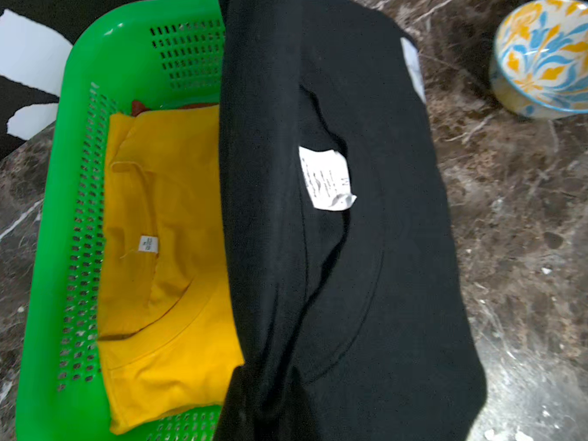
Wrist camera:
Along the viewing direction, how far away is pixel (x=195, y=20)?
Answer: 26.2 cm
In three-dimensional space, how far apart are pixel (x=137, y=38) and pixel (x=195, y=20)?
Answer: 6.1 cm
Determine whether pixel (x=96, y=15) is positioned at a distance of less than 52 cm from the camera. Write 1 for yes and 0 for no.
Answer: 1
